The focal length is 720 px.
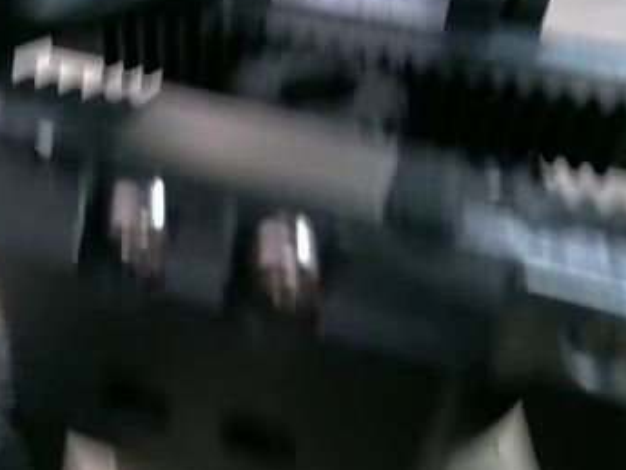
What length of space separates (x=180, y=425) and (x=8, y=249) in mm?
21

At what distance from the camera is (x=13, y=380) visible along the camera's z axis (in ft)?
0.210

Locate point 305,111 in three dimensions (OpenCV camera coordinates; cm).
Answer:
(-0.1, -1.2, 6.8)

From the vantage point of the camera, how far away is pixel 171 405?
0.196ft

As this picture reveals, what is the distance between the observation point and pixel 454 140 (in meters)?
0.078

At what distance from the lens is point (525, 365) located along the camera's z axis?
58mm

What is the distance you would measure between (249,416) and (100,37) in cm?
4.1

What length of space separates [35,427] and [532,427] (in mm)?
55

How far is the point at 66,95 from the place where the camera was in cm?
6.0

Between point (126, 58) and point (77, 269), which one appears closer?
point (77, 269)

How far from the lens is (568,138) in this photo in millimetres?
77

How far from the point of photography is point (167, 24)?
2.92 inches

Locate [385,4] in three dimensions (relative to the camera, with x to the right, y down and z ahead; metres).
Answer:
(0.007, -0.024, 0.075)

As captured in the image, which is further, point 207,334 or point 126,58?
point 126,58

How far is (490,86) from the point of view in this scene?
7.4 centimetres

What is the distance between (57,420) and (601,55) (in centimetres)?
6.5

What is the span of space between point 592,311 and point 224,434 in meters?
0.031

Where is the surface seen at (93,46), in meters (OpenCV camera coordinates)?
(-0.023, -0.019, 0.072)

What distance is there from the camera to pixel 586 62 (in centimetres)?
7.5
